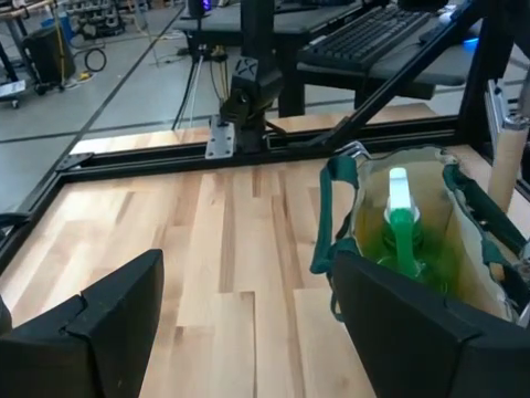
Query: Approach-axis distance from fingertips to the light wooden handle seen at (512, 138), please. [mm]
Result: roughly 163 mm
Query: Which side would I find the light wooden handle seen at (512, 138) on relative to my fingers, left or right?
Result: right
